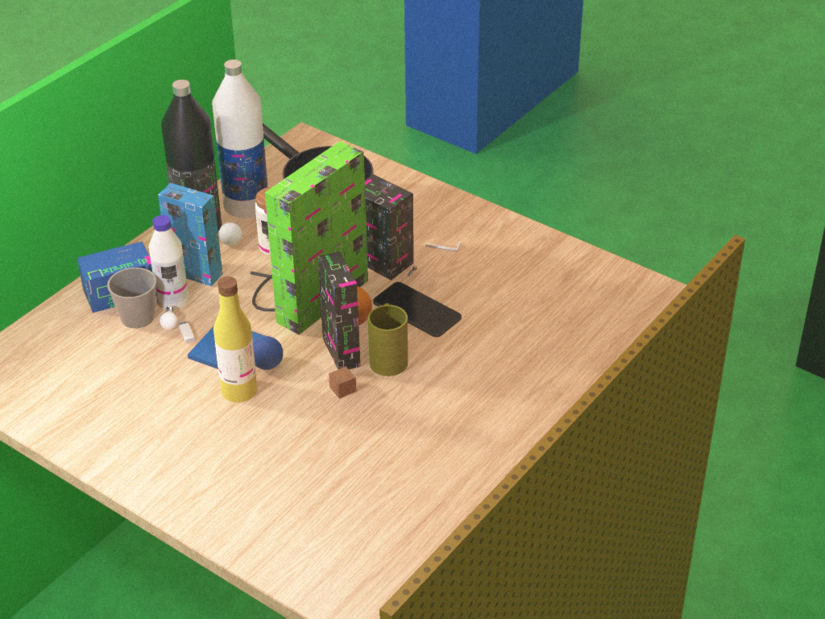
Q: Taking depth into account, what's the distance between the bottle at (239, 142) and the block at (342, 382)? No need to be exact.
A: 0.6 m.
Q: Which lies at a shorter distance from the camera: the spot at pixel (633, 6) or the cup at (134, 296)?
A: The cup at (134, 296).
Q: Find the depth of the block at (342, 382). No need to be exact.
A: 2.5 m.
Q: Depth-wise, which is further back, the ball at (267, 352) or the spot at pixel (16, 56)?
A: The spot at pixel (16, 56).
